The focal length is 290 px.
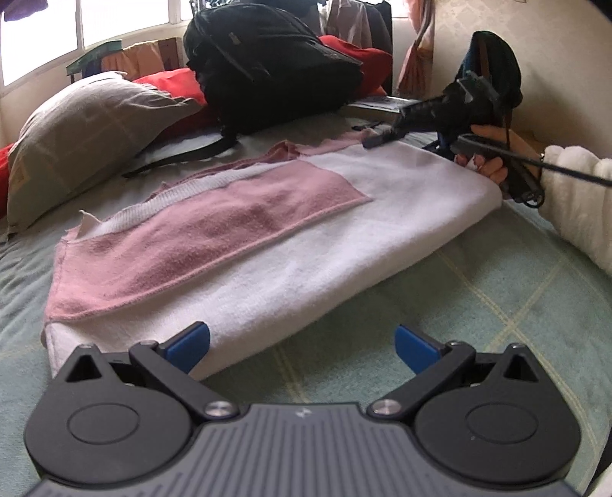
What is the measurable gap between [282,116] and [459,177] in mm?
397

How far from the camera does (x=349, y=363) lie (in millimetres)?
152

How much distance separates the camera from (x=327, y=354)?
0.517ft

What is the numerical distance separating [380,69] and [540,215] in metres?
0.79

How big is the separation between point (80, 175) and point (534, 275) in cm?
65.5

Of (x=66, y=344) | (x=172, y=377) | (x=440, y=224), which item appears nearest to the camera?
(x=172, y=377)

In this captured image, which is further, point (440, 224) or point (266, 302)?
point (440, 224)

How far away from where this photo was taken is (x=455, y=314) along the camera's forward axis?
0.17 meters

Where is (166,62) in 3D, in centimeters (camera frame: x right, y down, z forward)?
(-80.2, -114.2, 124.0)

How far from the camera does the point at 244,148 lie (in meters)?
0.46

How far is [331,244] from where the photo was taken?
220mm

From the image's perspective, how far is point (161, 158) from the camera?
458mm

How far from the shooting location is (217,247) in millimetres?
223

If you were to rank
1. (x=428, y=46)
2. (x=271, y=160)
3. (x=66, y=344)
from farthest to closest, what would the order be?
(x=428, y=46)
(x=271, y=160)
(x=66, y=344)

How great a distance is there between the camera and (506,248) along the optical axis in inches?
8.76

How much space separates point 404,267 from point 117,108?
0.56 m

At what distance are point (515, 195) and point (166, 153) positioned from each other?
1.875 feet

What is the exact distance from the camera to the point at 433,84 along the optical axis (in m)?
1.57

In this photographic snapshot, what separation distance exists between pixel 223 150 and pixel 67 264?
1.046 feet

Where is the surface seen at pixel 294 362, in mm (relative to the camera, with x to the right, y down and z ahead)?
(-5, 59, 154)

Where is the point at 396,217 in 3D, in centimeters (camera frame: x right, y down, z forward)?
(8.3, -3.6, 24.4)

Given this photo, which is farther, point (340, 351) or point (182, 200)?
point (182, 200)

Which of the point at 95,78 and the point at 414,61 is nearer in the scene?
the point at 95,78
